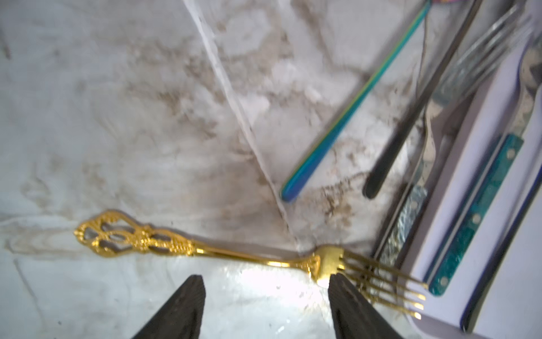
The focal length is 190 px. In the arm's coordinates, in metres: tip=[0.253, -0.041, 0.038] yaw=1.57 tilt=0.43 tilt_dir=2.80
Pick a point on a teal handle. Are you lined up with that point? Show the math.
Teal handle: at (477, 206)
Spot straight below the gripper: (261, 256)
Error right in the picture ~ 0.148 m
Error up in the picture ~ 0.028 m
Picture right, in the arm's axes = (cos(yaw), sin(yaw)) = (cos(1.57), sin(1.57)) = (0.001, 1.000)
Picture up, in the arm's axes = (-sin(yaw), cos(yaw)) = (-1.000, 0.001)
Move = error right * picture right + error up * picture up = 0.148 * (0.001, 1.000) + 0.028 * (-1.000, 0.001) = (-0.028, 0.148) m
Target = tip + move = (0.253, -0.041) + (-0.028, 0.148) = (0.225, 0.107) m
Length of the move = sqrt((-0.028)**2 + 0.148**2) = 0.151 m
Lined up (within 0.02 m)? 0.151 >= 0.02, so no
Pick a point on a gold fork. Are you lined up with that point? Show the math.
Gold fork: at (111, 240)
Spot straight below the gripper: (261, 256)
Error right in the picture ~ -0.086 m
Error up in the picture ~ 0.015 m
Picture right, in the arm's axes = (cos(yaw), sin(yaw)) = (cos(1.57), sin(1.57)) = (0.001, 1.000)
Picture up, in the arm's axes = (-sin(yaw), cos(yaw)) = (-1.000, 0.001)
Move = error right * picture right + error up * picture up = -0.086 * (0.001, 1.000) + 0.015 * (-1.000, 0.001) = (-0.015, -0.086) m
Target = tip + move = (0.253, -0.041) + (-0.015, -0.086) = (0.238, -0.127) m
Length of the move = sqrt((-0.015)**2 + (-0.086)**2) = 0.087 m
Lined up (within 0.02 m)? 0.087 >= 0.02, so no
